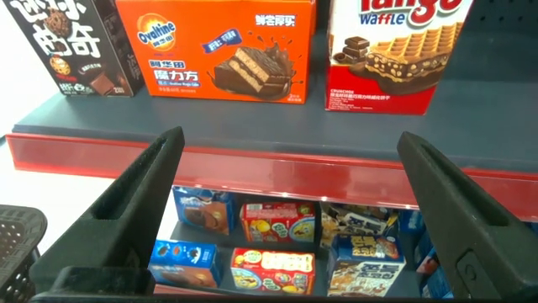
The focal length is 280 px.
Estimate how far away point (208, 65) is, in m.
0.269
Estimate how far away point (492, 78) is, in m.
0.312
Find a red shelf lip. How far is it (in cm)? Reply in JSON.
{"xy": [325, 178], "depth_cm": 24.0}
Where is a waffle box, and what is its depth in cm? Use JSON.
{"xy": [392, 37], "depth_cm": 22.0}
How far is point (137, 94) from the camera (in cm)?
31.2
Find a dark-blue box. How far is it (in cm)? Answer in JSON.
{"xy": [186, 264], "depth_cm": 50.2}
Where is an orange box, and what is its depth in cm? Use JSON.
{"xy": [221, 49], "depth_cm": 25.5}
